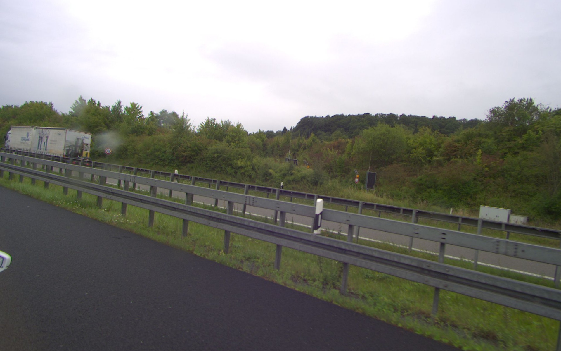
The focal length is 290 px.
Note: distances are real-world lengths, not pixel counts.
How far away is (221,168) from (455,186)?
28648 mm

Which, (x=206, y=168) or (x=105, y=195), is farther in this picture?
(x=206, y=168)

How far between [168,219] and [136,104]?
59.0m

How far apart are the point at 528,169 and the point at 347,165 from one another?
2703 centimetres

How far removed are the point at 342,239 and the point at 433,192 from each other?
3475cm

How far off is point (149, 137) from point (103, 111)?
17.2 meters

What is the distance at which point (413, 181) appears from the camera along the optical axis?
3994 centimetres

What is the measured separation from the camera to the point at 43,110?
74500mm

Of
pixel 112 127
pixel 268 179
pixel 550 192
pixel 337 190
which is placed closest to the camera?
pixel 337 190

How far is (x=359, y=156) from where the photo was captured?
53663 millimetres

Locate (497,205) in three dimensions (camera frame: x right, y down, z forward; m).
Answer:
(23.98, 2.37, 32.08)

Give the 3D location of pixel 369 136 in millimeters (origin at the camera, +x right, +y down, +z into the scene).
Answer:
(15903, -8102, 52036)

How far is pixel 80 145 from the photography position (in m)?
30.9

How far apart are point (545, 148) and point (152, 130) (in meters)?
49.1

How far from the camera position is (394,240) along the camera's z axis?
711 centimetres

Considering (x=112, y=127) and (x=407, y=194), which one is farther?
(x=112, y=127)

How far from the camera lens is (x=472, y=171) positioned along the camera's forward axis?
111ft

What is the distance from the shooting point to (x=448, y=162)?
1679 inches

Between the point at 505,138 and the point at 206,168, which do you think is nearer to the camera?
the point at 206,168

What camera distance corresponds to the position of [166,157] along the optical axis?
111 feet

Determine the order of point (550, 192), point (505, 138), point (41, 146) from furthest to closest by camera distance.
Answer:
point (505, 138) > point (41, 146) > point (550, 192)

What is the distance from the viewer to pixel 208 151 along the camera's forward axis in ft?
101

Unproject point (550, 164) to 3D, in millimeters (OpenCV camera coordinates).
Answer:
(26256, -1781, 28153)
